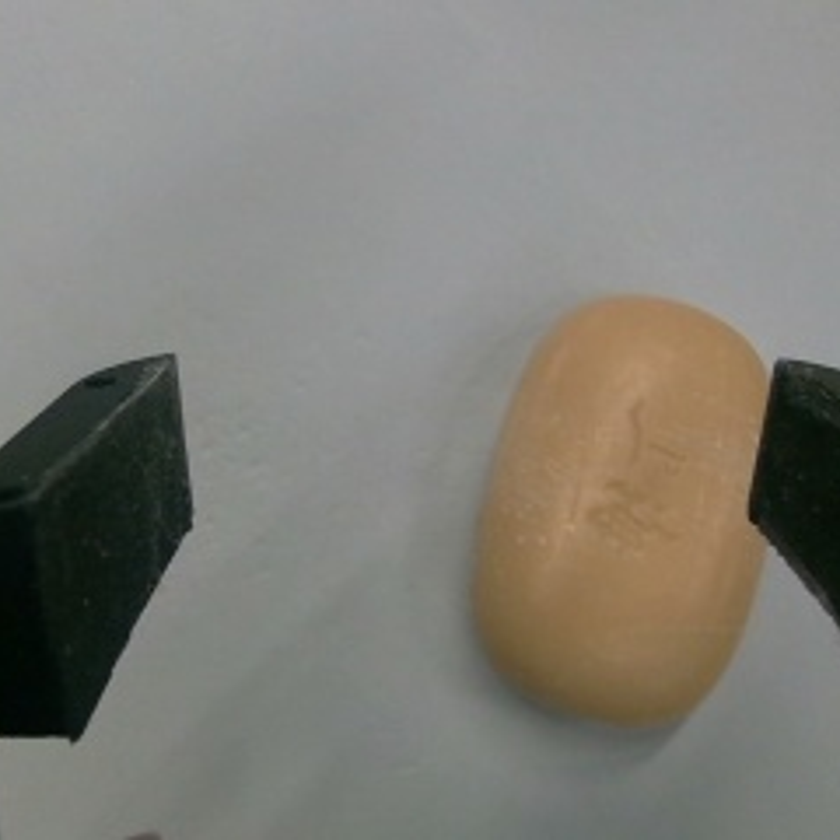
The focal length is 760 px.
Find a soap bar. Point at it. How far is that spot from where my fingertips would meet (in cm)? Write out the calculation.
Where the fingertips would meet: at (457, 387), depth: about 10.8 cm
Soap bar: at (624, 509), depth: about 15.2 cm
Forward = object depth - fingertip depth = 15.2 - 10.8 = 4.4 cm
Right of the fingertips: about 3.5 cm
Down from the fingertips: about 2.2 cm
Total distance = sqrt(forward^2 + right^2 + down^2) = sqrt(4.4^2 + 3.5^2 + 2.2^2) = 6.0 cm
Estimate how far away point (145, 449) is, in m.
0.091
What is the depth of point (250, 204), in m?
0.203
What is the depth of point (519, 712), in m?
0.165
